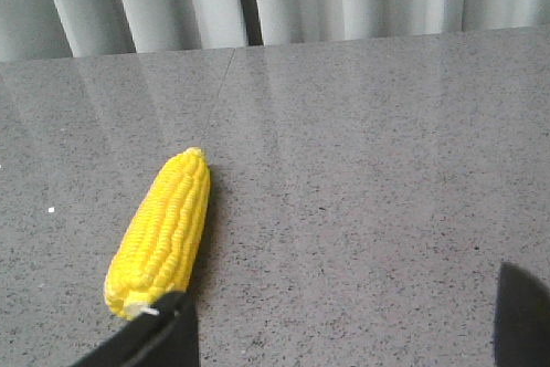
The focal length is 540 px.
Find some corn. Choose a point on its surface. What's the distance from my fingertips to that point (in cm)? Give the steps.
Where the fingertips would meet: at (353, 326), depth ≈ 11.7 cm
Corn: at (151, 262), depth ≈ 33.8 cm
Ahead = object depth − fingertip depth = 33.8 − 11.7 = 22.1 cm
Right of the fingertips ≈ -11.9 cm
Down from the fingertips ≈ 2.1 cm
Total distance = √(ahead² + right² + down²) = √(22.1² + (-11.9)² + 2.1²) = 25.2 cm
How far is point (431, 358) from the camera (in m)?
0.323
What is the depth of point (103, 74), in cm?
68.6
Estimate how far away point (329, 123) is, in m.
0.556
